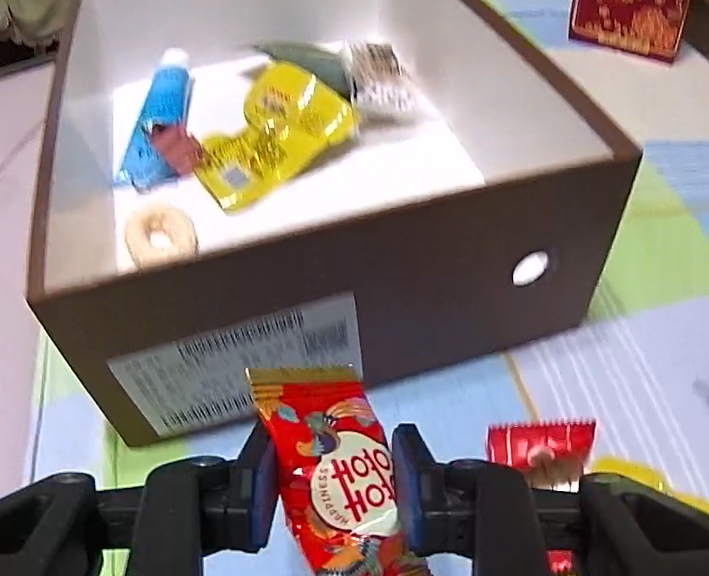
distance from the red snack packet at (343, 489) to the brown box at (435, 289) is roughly 130 millimeters
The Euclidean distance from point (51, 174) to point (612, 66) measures 473 millimeters.
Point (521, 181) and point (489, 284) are 57 millimeters apart.
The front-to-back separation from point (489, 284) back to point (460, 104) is 136 millimeters.
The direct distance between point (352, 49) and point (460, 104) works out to 106 millimeters.
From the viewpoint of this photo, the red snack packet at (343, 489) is 141 millimeters away.
